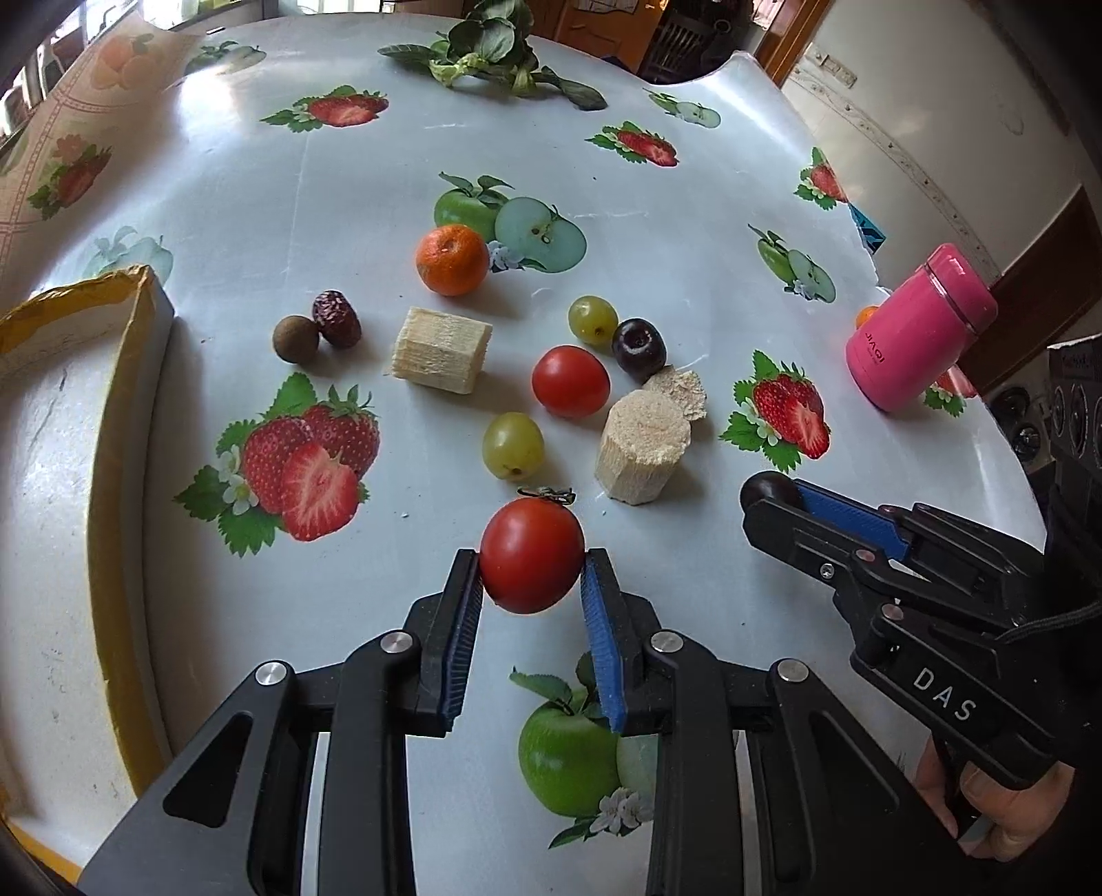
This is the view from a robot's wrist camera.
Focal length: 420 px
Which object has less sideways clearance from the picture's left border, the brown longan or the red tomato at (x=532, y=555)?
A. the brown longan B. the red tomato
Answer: A.
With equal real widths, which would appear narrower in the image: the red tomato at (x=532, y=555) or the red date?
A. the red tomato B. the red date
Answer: B.
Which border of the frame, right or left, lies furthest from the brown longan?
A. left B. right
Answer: B.
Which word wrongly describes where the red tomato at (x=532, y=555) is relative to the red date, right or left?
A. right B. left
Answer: B.
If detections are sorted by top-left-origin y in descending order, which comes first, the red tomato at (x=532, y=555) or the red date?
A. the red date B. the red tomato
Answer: B.
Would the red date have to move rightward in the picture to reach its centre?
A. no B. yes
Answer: B.
